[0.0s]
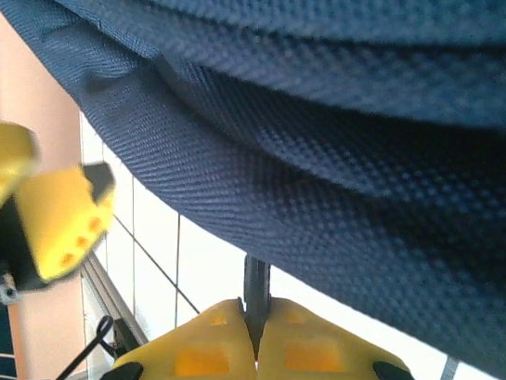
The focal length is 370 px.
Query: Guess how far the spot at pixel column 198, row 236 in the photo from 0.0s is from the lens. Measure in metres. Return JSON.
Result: {"answer_m": 0.257}
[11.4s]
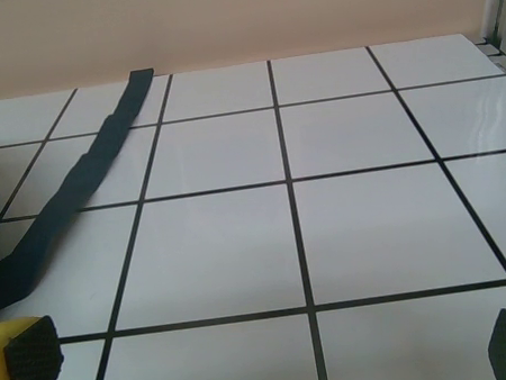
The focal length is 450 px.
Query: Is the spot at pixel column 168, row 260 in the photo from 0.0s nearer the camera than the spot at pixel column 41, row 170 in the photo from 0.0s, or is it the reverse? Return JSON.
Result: {"answer": "spot at pixel column 168, row 260 in the photo from 0.0s"}
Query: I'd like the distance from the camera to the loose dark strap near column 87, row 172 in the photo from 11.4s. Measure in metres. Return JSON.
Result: {"answer_m": 0.329}
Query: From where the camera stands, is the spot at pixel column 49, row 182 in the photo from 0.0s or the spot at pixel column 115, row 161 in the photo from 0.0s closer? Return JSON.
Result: {"answer": "spot at pixel column 49, row 182 in the photo from 0.0s"}
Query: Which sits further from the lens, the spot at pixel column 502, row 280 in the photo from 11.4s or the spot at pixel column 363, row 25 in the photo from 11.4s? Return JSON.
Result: {"answer": "spot at pixel column 363, row 25 in the photo from 11.4s"}
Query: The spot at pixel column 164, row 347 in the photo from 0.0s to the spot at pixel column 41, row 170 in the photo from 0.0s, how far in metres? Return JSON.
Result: {"answer_m": 0.545}
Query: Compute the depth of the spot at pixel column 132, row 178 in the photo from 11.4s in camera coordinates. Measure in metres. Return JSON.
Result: {"answer_m": 0.324}
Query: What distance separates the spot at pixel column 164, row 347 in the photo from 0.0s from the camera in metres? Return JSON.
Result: {"answer_m": 0.068}
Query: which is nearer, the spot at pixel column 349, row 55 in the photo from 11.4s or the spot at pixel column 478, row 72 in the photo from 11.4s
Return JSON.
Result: {"answer": "spot at pixel column 478, row 72 in the photo from 11.4s"}
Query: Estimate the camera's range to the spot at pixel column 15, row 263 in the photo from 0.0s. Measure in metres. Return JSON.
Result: {"answer_m": 0.184}
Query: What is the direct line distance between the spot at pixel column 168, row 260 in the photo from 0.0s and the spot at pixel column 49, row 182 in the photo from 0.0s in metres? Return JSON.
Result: {"answer_m": 0.139}
